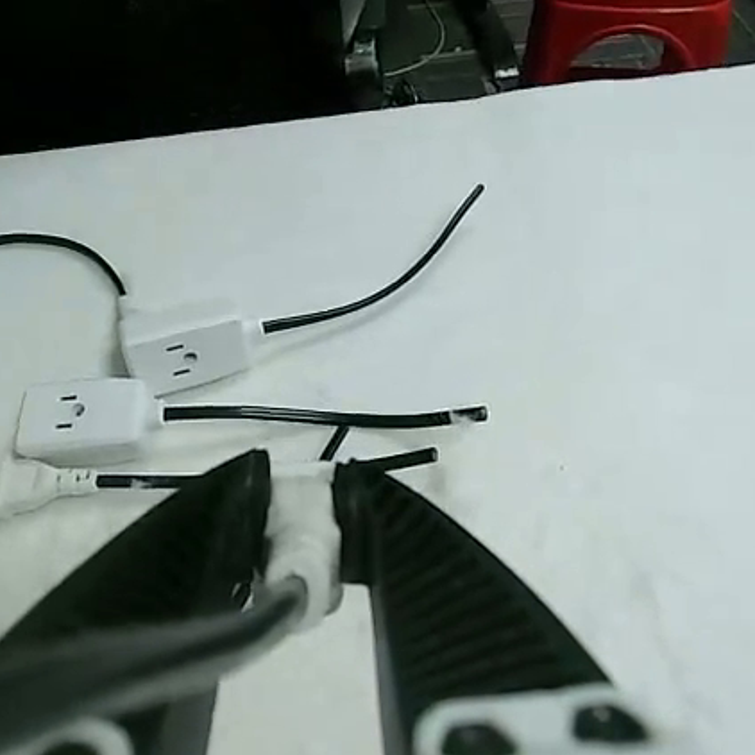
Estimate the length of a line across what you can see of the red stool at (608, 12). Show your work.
Actual span ≈ 27.7 cm
Edge pixels: (534, 12), (730, 12)
Span in the image = 730 − 534 = 196 px
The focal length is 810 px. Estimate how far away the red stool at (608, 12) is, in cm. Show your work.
Depth = focal length × actual span ÷ span in the image = 810 × 27.7 ÷ 196 = 114.5 cm
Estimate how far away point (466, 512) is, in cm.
29.1
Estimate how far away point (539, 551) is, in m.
0.278
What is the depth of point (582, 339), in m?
0.339
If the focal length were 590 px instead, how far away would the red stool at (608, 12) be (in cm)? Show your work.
Depth = focal length × actual span ÷ span in the image = 590 × 27.7 ÷ 196 = 83.4 cm
